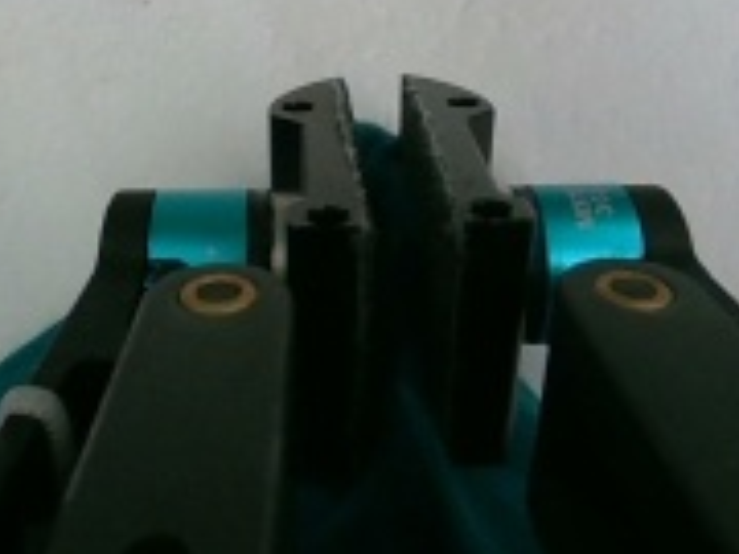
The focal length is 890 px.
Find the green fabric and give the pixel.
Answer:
(371, 145)

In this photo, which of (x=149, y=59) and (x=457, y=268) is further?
(x=149, y=59)

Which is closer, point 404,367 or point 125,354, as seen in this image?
point 125,354

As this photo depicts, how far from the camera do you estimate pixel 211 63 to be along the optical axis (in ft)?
0.403

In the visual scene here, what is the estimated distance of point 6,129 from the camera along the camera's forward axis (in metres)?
0.121

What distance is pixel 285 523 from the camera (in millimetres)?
58

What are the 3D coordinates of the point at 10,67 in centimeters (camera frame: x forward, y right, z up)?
(12.4, -5.2, 3.1)

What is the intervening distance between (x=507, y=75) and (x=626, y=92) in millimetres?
15

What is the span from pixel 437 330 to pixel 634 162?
40 mm

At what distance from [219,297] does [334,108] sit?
0.031 meters

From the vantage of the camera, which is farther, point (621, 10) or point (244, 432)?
point (621, 10)

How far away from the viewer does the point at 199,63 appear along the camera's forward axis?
123 mm

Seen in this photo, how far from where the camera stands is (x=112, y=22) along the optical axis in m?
0.126

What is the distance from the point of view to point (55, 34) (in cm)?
12.6

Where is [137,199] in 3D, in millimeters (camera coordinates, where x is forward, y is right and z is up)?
(93, -25, 8)

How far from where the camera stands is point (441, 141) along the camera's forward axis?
93mm

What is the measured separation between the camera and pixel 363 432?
9.3cm
